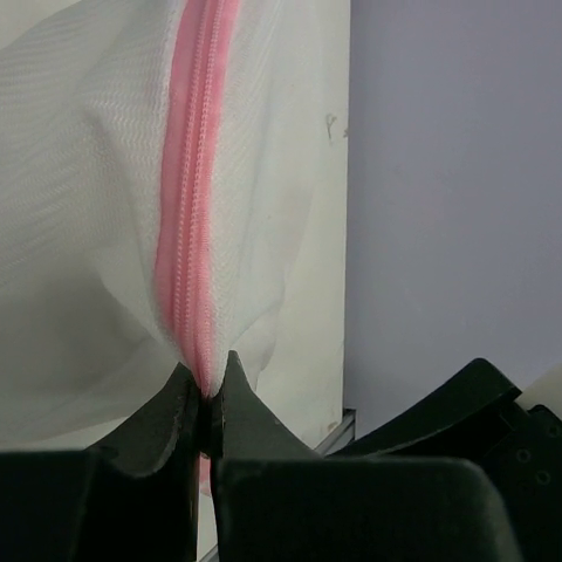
Where does the laundry bag at column 150, row 166 sit, left or right, with respect to the gripper?

left

Hey, is the zipper at column 207, row 22 within 210 millimeters of your fingertips right now? True or false?

true

Find the depth of the laundry bag at column 150, row 166. I need it in mm. Roughly is fine.

104

